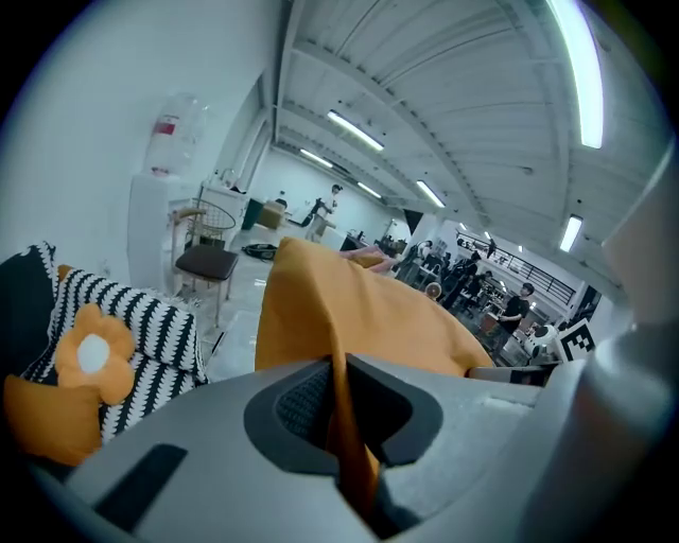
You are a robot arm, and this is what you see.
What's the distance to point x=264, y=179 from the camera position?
466.5 centimeters
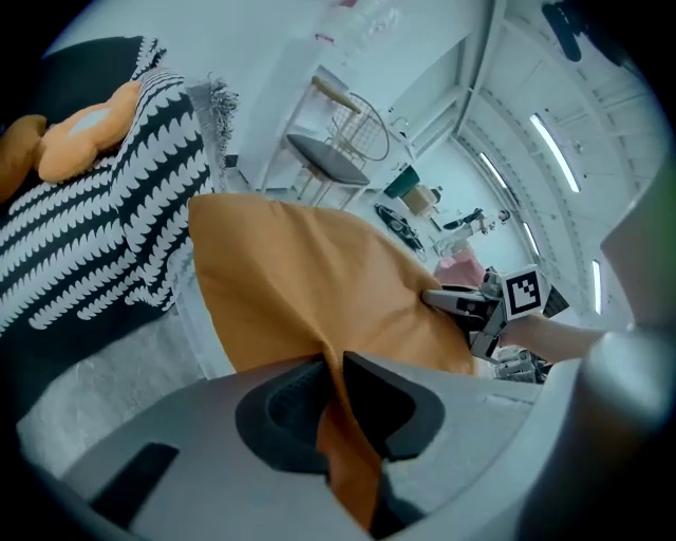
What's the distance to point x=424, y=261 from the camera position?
205.2 centimeters
